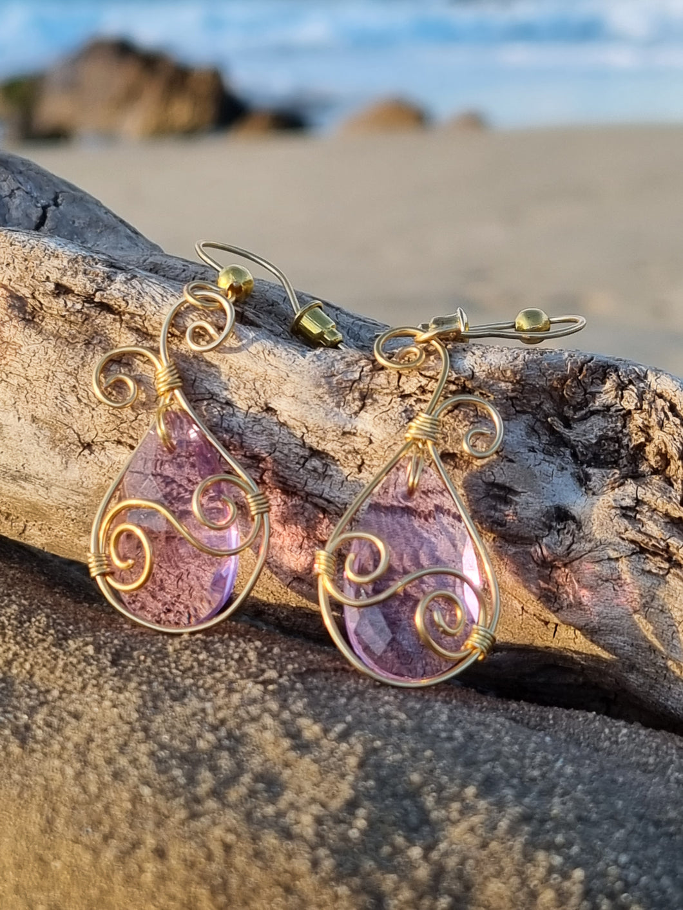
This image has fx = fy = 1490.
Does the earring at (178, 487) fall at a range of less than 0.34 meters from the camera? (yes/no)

yes

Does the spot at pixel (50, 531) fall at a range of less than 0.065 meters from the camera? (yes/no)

no

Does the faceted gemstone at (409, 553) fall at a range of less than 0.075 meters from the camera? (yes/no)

no

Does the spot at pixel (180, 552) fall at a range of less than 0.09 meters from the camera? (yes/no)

no

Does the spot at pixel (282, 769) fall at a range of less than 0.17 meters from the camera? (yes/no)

yes

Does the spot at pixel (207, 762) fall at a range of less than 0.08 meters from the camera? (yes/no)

no

